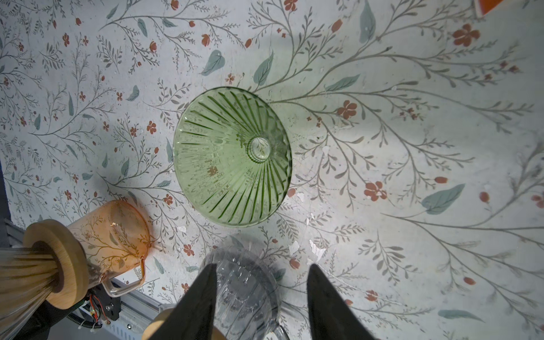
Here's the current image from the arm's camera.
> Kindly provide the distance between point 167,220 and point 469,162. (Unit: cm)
Roughly 33.9 cm in a straight line.
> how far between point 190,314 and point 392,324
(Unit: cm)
They're about 22.9 cm apart.
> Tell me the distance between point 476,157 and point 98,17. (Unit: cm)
It comes to 44.7 cm.
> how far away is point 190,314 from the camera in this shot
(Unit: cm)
About 6.3 cm from the camera.
